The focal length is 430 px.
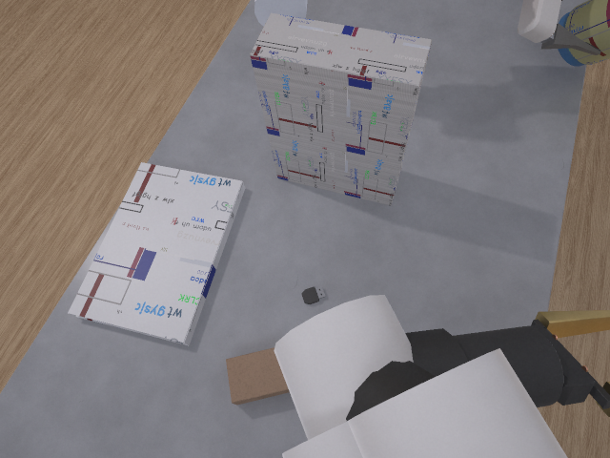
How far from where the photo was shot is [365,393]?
0.271m

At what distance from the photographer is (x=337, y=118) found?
0.464 m

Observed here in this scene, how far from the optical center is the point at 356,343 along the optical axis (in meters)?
0.290

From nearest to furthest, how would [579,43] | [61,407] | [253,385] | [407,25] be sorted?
1. [253,385]
2. [61,407]
3. [579,43]
4. [407,25]

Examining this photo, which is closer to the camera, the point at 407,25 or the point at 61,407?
the point at 61,407

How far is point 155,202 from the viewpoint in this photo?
595 millimetres

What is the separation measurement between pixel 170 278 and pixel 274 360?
17.2cm

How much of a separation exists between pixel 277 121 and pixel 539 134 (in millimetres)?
391

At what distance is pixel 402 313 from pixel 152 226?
1.131 ft

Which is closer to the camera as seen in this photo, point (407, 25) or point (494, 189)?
point (494, 189)

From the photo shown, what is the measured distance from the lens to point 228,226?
0.579 meters

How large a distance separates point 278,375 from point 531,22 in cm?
52.1

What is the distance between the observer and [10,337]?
4.455ft

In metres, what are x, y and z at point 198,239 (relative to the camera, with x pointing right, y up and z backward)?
(-0.139, -0.014, -0.566)

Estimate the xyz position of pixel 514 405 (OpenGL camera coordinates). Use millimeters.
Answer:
(104, -88, -214)

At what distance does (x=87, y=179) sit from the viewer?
160.3 centimetres

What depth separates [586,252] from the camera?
1.355 metres

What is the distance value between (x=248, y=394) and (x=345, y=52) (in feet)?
1.197

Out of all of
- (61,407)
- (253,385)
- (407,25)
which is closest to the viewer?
(253,385)

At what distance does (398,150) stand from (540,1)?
0.272 meters

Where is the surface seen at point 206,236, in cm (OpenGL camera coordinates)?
(-12.9, -0.9, -56.7)

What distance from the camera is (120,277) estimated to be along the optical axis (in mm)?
550

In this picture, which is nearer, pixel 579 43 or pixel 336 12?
pixel 579 43
